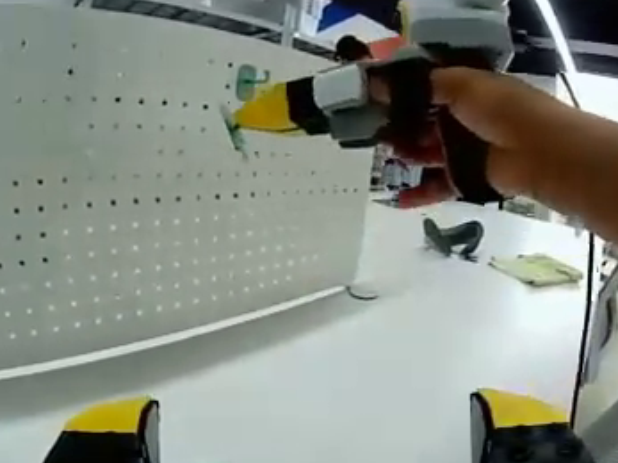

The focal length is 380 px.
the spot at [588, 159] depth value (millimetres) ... 149
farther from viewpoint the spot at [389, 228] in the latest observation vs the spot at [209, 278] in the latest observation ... spot at [389, 228] in the latest observation
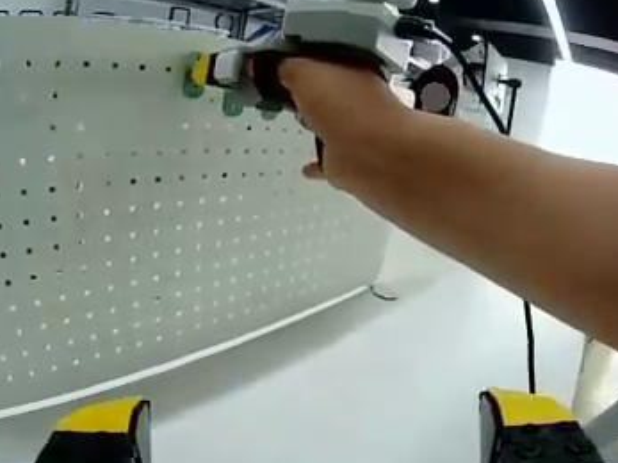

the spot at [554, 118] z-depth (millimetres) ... 4483
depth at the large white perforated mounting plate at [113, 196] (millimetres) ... 304
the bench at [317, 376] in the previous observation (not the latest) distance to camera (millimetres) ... 404
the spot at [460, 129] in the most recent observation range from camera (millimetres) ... 169
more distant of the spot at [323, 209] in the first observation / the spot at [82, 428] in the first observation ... spot at [323, 209] in the first observation
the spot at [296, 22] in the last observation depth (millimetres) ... 205
